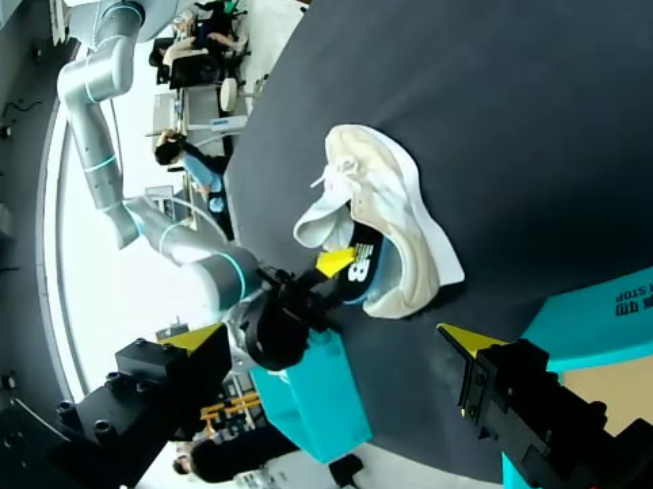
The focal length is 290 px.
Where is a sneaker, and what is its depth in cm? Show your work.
Location: (369, 176)
Edges: (326, 168), (438, 287)
Apparent span = sqrt((438 - 326)^2 + (287 - 168)^2) = 163 px
True span: about 19.7 cm
Depth = focal length * true span / apparent span = 290 * 19.7 / 163 = 35.0 cm
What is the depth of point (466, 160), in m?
0.30
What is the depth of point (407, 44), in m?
0.33
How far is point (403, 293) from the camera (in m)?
0.29
